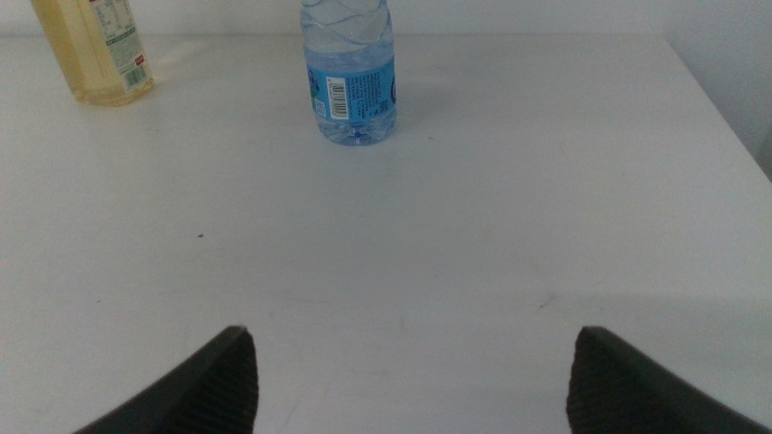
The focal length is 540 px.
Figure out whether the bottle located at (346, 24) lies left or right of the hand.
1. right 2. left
2

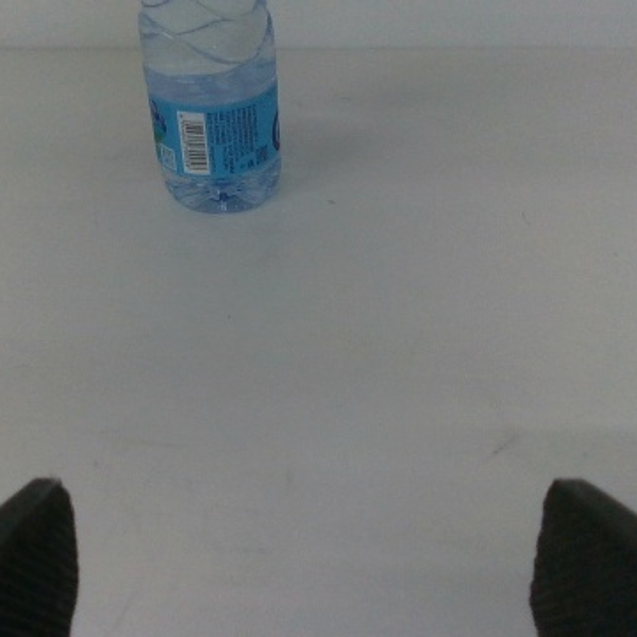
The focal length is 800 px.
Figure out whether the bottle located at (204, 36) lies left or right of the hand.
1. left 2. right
1

